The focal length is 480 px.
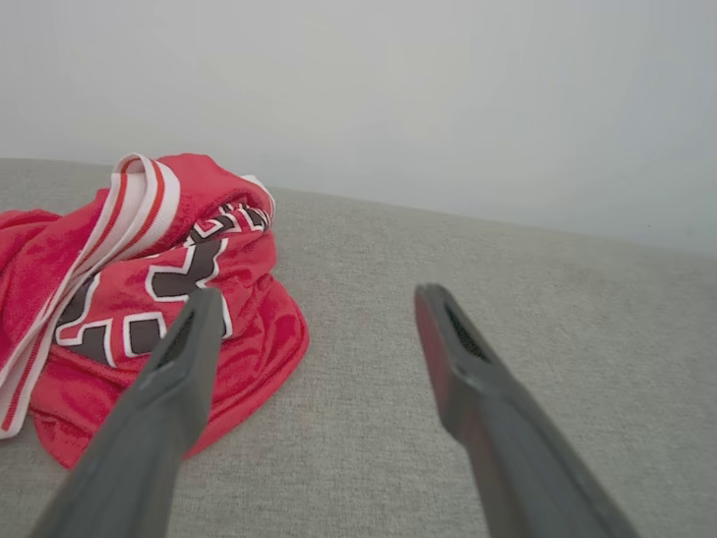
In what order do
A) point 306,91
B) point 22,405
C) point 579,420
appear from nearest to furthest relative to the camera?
point 22,405
point 579,420
point 306,91

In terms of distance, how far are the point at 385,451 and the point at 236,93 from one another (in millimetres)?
437

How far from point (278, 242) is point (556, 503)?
1.053 feet

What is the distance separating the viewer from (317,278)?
1.104 feet

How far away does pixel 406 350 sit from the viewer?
11.62 inches

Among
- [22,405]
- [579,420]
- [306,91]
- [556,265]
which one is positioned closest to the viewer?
[22,405]

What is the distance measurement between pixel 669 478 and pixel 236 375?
23.2cm

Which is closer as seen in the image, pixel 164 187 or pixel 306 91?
pixel 164 187

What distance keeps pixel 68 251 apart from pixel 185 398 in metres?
0.183

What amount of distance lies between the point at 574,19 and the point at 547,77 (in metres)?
0.065

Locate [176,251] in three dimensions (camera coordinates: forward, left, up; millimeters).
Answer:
(215, 83, 8)

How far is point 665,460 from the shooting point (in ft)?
0.888

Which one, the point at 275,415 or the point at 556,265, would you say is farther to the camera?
the point at 556,265

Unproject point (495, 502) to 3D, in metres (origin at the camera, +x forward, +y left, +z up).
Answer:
(0.073, -0.020, -0.035)

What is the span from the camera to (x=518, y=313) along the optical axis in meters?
0.350

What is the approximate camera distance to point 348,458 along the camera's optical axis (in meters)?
0.231

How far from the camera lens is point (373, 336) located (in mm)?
299

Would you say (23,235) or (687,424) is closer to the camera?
(23,235)

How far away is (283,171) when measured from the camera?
58.9 cm

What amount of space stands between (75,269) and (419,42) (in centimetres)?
45.1

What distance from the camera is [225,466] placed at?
21.5 centimetres

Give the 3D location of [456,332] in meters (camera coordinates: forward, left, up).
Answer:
(0.094, -0.019, -0.012)

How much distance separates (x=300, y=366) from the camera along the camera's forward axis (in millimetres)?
270
